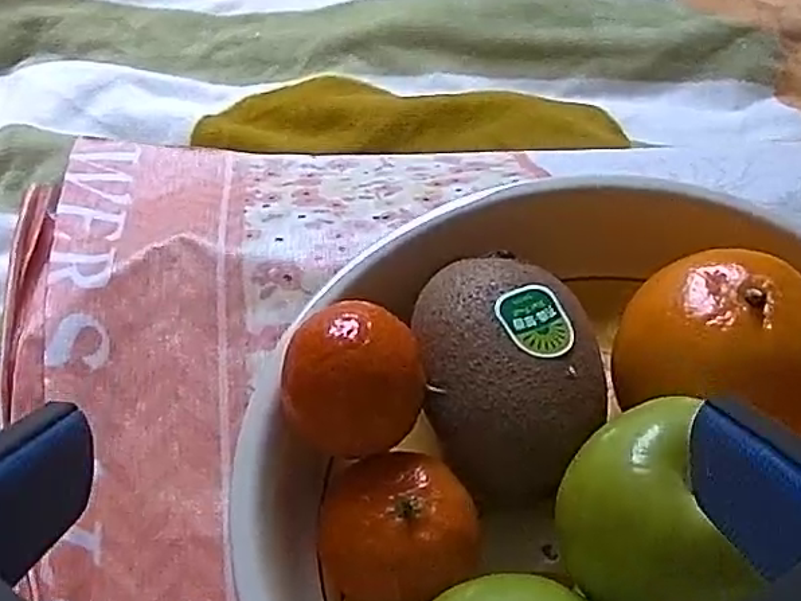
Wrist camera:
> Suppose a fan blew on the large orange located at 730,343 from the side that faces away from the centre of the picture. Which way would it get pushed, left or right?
left
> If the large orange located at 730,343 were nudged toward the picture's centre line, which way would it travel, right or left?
left
